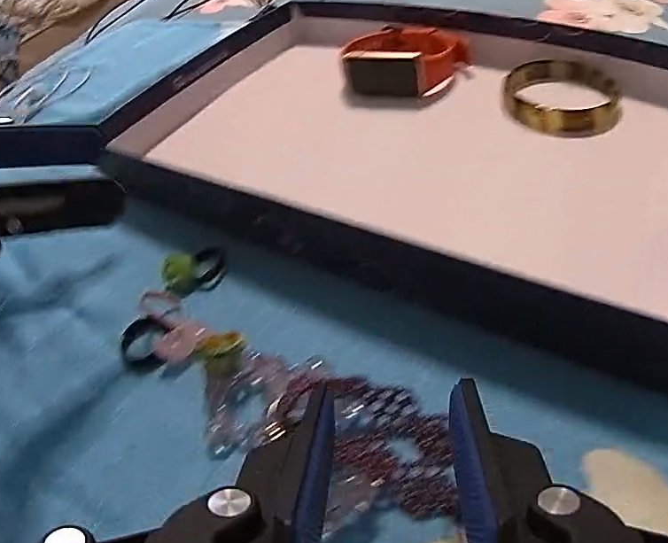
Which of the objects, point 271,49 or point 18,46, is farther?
point 18,46

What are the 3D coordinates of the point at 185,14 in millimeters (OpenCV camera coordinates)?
(-247, -411, 787)

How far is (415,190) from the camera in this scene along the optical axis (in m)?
0.223

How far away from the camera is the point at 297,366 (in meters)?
0.175

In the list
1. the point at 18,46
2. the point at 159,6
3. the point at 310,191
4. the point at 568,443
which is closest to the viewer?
the point at 568,443

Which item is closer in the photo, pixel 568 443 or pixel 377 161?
pixel 568 443

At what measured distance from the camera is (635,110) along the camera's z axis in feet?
0.778

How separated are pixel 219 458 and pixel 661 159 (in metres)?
0.216

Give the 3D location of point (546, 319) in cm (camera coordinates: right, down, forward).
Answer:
(6.0, 1.4, 14.6)

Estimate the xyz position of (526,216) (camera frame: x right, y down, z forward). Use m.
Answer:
(0.074, -0.021, 0.200)

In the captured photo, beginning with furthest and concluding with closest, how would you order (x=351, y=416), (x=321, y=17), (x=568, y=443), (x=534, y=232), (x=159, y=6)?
(x=159, y=6)
(x=321, y=17)
(x=534, y=232)
(x=351, y=416)
(x=568, y=443)

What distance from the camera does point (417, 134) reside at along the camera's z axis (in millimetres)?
253

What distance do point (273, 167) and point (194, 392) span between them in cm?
12.2

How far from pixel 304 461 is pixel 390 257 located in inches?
3.57

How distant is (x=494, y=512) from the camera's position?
0.074 meters

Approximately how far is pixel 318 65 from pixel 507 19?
0.399ft

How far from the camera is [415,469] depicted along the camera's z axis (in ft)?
0.467

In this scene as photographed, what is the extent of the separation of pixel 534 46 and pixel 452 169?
0.352 feet

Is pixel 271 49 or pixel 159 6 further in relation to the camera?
pixel 159 6

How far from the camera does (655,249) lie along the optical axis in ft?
0.574

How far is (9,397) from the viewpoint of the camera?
189 millimetres

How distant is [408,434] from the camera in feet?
0.492

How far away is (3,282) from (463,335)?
8.74 inches
